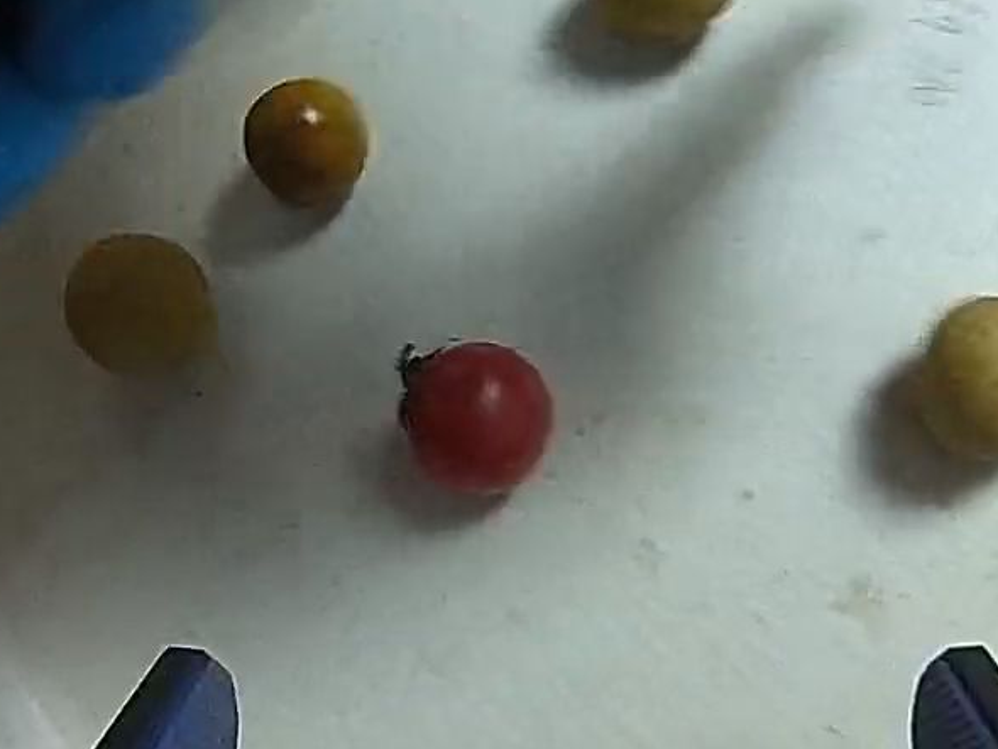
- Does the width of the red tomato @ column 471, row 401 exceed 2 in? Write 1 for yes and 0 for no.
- 0
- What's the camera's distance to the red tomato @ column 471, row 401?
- around 6.0 in
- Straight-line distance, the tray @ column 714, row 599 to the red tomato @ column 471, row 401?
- around 1.9 in
